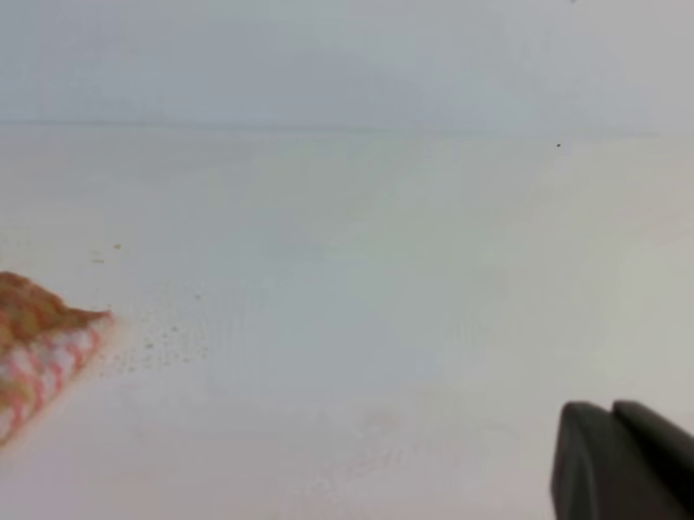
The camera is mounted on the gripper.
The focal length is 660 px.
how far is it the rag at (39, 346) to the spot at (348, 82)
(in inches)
Approx. 13.0 inches

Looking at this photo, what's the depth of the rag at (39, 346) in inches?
Approx. 13.1 inches

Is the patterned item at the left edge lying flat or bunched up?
It looks bunched up, though only part of it is in view.

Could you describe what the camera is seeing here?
The view is mostly a plain, pale surface with some small dark specks and faint smudges on it. Something crumpled-looking with orange-brown and reddish-white patterning pokes in from the left, and dark gripper fingers show in the lower right corner.

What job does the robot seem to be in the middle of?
Possibly wiping a messy surface

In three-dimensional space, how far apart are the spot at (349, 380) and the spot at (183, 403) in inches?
Approx. 3.3 inches

